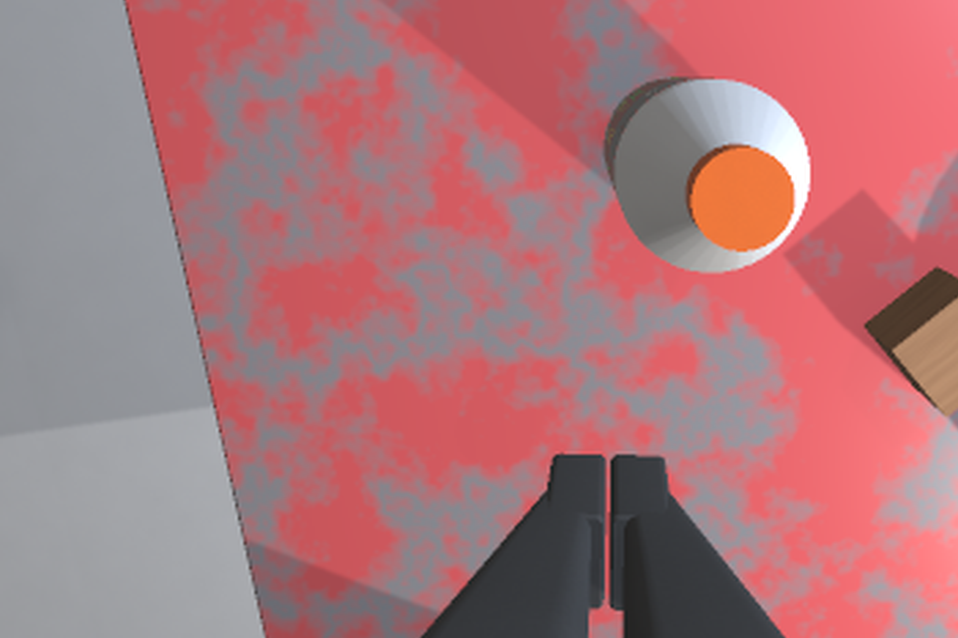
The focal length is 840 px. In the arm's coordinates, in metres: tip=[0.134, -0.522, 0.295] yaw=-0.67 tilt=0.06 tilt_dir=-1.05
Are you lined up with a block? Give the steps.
Block: pixel (945, 340)
Spot straight below the gripper: (584, 221)
Offset right in the image ≈ 0.165 m
Offset up in the image ≈ -0.048 m
Image right, in the arm's axes = (cos(yaw), sin(yaw)) = (cos(-0.67), sin(-0.67)) = (0.784, -0.621)
Image up, in the arm's axes = (-sin(yaw), cos(yaw)) = (0.621, 0.784)
Move = offset right × image right + offset up × image up = 0.165 × (0.784, -0.621) + (-0.048) × (0.621, 0.784) = (0.100, -0.140) m
New position = tip + move = (0.134, -0.522) + (0.100, -0.140) = (0.234, -0.662) m
Distance to move = √(0.100² + (-0.140)²) = 0.172 m
Lined up (within 0.02 m)? 0.172 ≥ 0.02, so no
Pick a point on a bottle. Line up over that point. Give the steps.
Bottle: pixel (721, 184)
Spot straight below the gripper: (584, 221)
Offset right in the image ≈ 0.035 m
Offset up in the image ≈ 0.041 m
Image right, in the arm's axes = (cos(yaw), sin(yaw)) = (cos(-0.67), sin(-0.67)) = (0.784, -0.621)
Image up, in the arm's axes = (-sin(yaw), cos(yaw)) = (0.621, 0.784)
Move = offset right × image right + offset up × image up = 0.035 × (0.784, -0.621) + 0.041 × (0.621, 0.784) = (0.053, 0.010) m
New position = tip + move = (0.134, -0.522) + (0.053, 0.010) = (0.187, -0.512) m
Distance to move = √(0.053² + 0.010²) = 0.054 m
Lined up already (within 0.02 m)? 0.054 ≥ 0.02, so no
